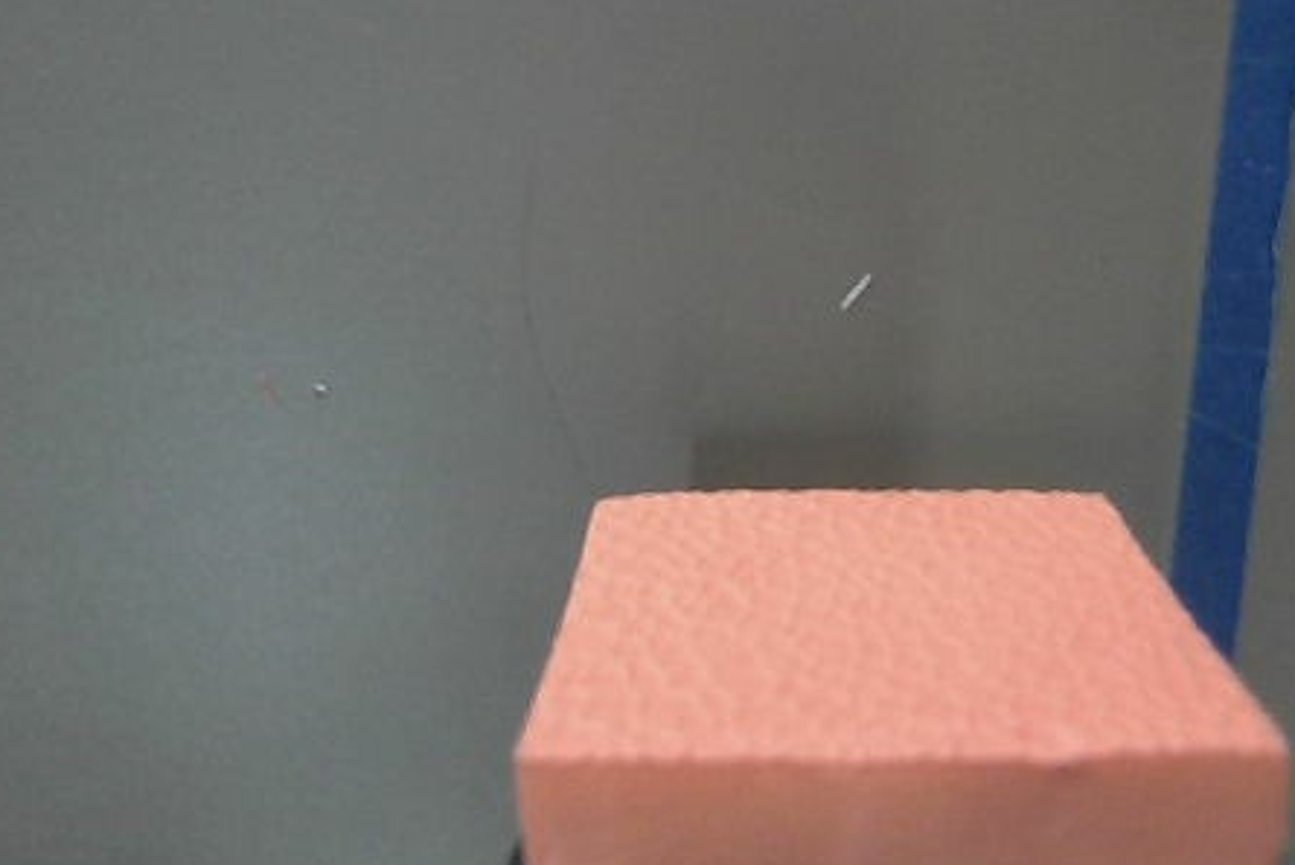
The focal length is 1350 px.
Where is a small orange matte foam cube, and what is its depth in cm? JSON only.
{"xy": [859, 741], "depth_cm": 11.0}
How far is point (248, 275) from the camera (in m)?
0.183
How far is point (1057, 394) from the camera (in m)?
0.181
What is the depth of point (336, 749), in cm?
18.5
